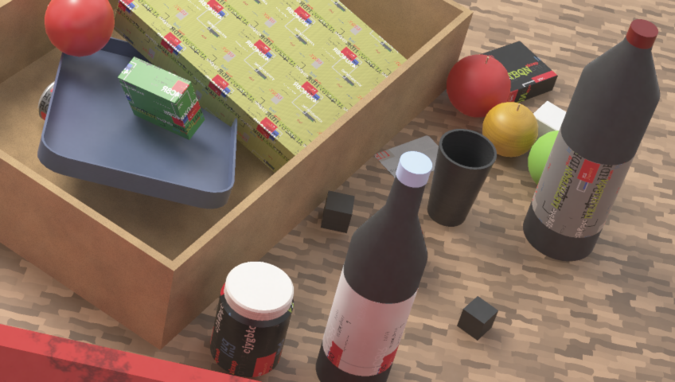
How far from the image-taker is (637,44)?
5.202 feet

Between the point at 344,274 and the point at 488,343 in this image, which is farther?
the point at 488,343

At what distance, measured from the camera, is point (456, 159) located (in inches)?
69.52

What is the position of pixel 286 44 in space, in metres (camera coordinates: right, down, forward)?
(-0.059, -0.173, 1.790)

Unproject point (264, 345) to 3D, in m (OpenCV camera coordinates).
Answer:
(-0.073, 0.154, 1.517)

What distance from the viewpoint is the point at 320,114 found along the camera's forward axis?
1.755 meters

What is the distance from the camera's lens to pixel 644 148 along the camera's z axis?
6.384 feet

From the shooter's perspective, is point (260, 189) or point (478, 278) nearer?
point (260, 189)

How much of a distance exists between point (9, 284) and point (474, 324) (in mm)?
495

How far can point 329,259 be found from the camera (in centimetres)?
169.7

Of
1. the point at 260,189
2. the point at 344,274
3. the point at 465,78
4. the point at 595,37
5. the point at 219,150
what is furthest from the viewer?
the point at 595,37

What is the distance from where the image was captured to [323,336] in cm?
155.7

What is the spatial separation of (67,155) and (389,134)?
16.53 inches

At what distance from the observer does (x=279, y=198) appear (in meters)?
1.629

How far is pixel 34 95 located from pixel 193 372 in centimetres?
74.2

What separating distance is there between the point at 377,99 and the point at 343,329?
1.120 ft

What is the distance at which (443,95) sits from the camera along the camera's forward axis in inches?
76.56
